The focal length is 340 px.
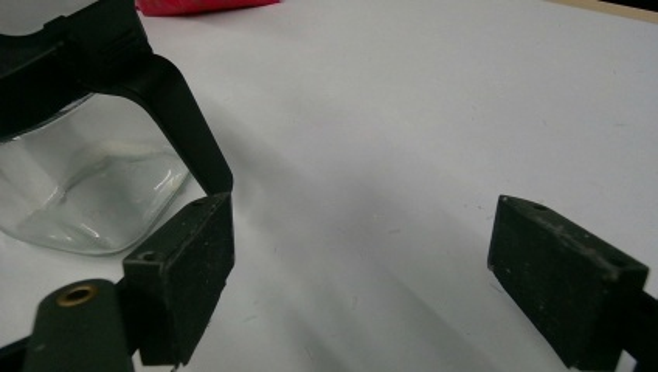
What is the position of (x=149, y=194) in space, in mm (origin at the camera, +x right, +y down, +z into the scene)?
(-90, 4, 170)

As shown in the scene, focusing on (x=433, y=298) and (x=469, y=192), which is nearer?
(x=433, y=298)

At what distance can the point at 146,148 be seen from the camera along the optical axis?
0.642ft

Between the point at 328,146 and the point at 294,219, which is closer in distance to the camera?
the point at 294,219

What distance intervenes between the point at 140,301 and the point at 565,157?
0.635 feet

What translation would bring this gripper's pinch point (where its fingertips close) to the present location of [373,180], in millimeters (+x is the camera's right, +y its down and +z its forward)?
(13, -9, 56)

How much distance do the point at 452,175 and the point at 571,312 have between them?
104 mm

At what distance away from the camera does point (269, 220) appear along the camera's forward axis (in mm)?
156

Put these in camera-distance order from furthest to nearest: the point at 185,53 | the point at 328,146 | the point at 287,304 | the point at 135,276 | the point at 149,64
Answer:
the point at 185,53, the point at 328,146, the point at 287,304, the point at 149,64, the point at 135,276

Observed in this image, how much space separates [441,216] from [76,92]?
144 mm

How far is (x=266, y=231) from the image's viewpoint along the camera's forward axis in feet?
0.498

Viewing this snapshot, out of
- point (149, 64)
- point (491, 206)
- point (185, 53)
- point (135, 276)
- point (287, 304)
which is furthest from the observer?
point (185, 53)

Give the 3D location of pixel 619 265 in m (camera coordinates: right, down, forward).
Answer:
(0.054, 0.015, 0.062)

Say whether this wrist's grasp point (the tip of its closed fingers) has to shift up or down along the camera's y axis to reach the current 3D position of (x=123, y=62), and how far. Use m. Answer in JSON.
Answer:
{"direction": "up", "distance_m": 0.045}

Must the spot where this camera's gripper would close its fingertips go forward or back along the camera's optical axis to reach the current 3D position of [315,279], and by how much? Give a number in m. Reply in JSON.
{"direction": "forward", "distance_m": 0.023}

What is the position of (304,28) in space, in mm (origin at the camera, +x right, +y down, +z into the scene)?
(-20, -136, 290)

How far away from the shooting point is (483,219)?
0.489 ft

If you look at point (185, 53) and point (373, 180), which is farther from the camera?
point (185, 53)

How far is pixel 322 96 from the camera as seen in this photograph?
0.721 feet

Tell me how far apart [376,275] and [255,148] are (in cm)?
9.9

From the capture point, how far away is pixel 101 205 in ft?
0.551

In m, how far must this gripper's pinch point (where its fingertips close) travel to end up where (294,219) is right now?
0.050

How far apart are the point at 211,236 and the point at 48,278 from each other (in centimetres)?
11.3

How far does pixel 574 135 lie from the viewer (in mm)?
181

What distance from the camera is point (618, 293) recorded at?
0.062m

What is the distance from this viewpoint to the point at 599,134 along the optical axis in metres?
0.181
